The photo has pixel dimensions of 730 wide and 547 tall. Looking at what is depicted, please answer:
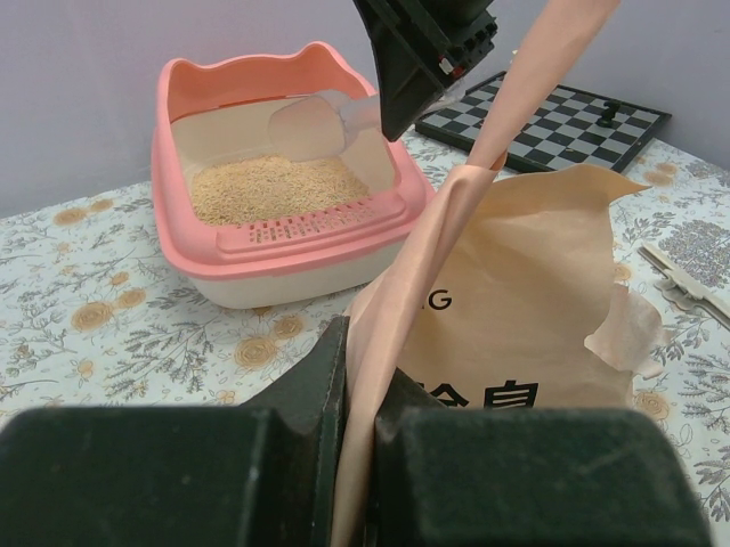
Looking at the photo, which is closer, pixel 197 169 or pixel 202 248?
pixel 202 248

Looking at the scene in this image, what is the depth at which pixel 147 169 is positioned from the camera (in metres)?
0.66

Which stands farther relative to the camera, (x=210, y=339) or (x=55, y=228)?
(x=55, y=228)

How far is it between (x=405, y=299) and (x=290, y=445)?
0.148 ft

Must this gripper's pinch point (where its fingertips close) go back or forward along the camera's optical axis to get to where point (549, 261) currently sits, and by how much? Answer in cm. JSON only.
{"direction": "back", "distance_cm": 1.9}

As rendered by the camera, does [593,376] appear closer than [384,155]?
Yes

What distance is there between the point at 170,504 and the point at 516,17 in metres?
1.01

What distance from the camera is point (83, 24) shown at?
1.726 ft

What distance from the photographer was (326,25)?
673 millimetres

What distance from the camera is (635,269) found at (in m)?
0.50

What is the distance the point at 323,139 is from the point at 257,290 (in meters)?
0.15

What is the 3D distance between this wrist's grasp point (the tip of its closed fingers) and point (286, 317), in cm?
31.3

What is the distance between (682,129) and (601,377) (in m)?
0.80

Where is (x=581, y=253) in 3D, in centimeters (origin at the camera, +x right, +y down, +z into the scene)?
(6.6, -0.7, 13.1)

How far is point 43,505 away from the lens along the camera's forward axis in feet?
0.10

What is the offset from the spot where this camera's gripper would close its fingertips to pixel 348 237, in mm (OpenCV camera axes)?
(-6, -54, 257)

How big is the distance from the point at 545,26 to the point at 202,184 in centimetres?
59.1

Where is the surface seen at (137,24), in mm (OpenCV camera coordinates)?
(-274, -317, 553)

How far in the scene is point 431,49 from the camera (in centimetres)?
29.4

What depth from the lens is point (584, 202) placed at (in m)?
0.13

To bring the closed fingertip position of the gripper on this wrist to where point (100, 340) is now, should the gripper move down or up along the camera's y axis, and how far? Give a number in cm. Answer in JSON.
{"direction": "down", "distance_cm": 4.3}

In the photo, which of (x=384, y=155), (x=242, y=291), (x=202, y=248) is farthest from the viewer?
(x=384, y=155)

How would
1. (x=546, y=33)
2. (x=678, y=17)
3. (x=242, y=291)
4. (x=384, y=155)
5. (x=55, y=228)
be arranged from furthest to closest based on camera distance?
(x=678, y=17), (x=55, y=228), (x=384, y=155), (x=242, y=291), (x=546, y=33)

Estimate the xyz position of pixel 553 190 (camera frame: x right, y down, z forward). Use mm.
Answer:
(55, -24, 124)

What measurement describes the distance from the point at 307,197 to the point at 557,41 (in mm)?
497

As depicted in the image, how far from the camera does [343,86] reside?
0.58 m

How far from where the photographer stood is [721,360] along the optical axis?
1.353ft
